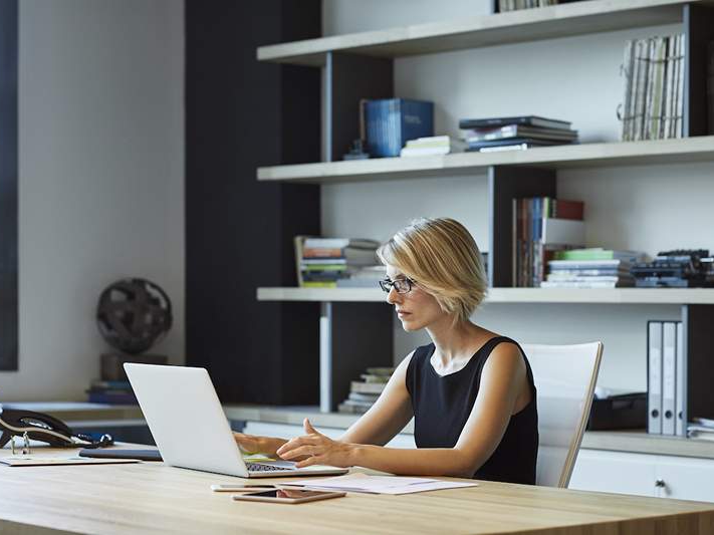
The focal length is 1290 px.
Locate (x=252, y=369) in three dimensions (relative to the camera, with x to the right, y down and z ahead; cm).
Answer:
(-39, 39, 486)

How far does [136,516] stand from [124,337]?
2845 mm

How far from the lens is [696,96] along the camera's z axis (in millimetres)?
3684

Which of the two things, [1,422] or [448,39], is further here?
[448,39]

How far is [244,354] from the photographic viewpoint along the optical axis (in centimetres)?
489

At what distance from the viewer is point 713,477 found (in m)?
3.45

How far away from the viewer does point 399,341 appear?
474cm

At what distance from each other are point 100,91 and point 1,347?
1070mm

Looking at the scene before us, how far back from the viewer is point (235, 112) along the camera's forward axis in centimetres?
495

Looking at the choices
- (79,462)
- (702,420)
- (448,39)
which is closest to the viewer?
(79,462)

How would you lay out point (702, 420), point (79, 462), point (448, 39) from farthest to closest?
point (448, 39), point (702, 420), point (79, 462)

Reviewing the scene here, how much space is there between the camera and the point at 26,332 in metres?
4.78

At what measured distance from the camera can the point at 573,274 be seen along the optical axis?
3.93 metres

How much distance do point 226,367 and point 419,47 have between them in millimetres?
1427

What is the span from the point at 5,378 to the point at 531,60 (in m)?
2.22

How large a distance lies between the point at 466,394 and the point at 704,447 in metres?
0.96

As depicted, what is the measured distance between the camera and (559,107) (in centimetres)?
429

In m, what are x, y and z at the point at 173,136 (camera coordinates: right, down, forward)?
(-0.74, -0.53, 5.20)

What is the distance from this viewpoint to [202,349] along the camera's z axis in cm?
503

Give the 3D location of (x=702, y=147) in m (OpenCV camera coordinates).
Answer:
(0.97, -0.34, 3.60)

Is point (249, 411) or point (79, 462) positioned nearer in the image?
point (79, 462)

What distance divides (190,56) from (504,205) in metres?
1.71

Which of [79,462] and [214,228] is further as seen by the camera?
[214,228]
